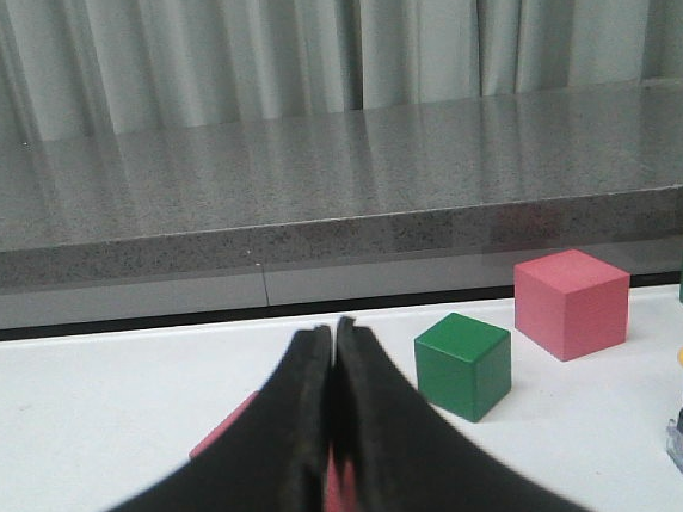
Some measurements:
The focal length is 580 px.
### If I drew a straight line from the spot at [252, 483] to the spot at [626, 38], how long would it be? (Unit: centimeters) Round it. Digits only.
121

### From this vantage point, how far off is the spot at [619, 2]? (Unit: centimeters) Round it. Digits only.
106

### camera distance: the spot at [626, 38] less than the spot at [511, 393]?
no

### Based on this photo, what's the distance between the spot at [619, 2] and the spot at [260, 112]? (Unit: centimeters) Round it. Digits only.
69

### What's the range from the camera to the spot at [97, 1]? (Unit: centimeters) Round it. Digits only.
105

